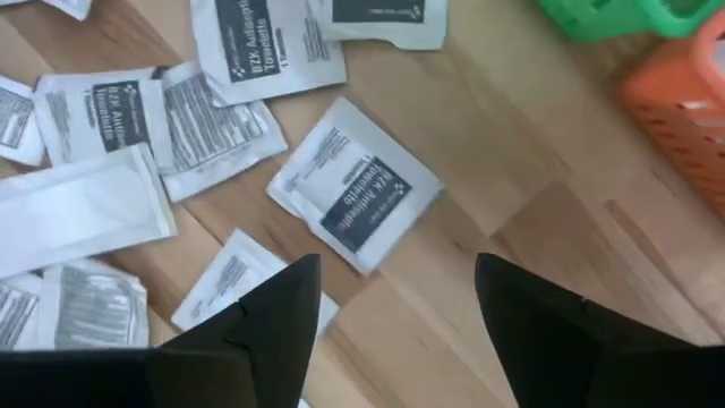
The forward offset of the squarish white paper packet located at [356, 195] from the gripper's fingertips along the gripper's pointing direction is two inches.
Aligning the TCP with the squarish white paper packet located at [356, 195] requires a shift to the left.
